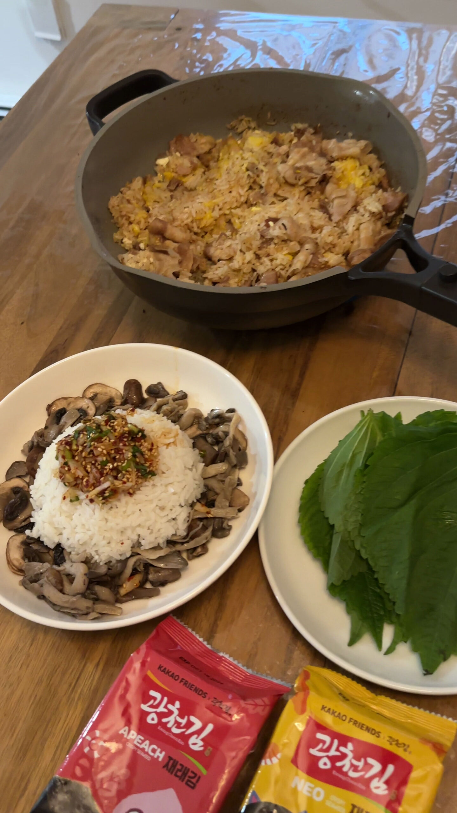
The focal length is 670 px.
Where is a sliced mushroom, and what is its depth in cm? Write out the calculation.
Location: (66, 599)
Edge pixels: (41, 588), (92, 610)
Span in pixels = √((92 - 41)² + (610 - 588)²) = 56 px
Real span ≈ 3.8 cm
Depth = focal length · real span / span in pixels = 670 · 3.8 / 56 = 45.5 cm
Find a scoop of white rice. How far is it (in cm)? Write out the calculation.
Location: (126, 509)
Edge pixels: (33, 535), (202, 466)
Span in pixels = √((202 - 33)² + (535 - 466)²) = 183 px
Real span ≈ 13.6 cm
Depth = focal length · real span / span in pixels = 670 · 13.6 / 183 = 49.8 cm
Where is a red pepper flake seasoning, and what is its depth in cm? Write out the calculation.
Location: (106, 459)
Edge pixels: (58, 472), (154, 444)
Span in pixels = √((154 - 58)² + (472 - 444)²) = 100 px
Real span ≈ 7.4 cm
Depth = focal length · real span / span in pixels = 670 · 7.4 / 100 = 49.6 cm
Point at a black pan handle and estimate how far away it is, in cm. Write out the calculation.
Location: (123, 94)
Edge pixels: (87, 115), (167, 73)
Span in pixels = √((167 - 87)² + (115 - 73)²) = 90 px
Real span ≈ 9.1 cm
Depth = focal length · real span / span in pixels = 670 · 9.1 / 90 = 67.7 cm
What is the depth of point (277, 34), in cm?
88.9
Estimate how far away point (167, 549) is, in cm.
49.2
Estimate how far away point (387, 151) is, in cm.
62.3
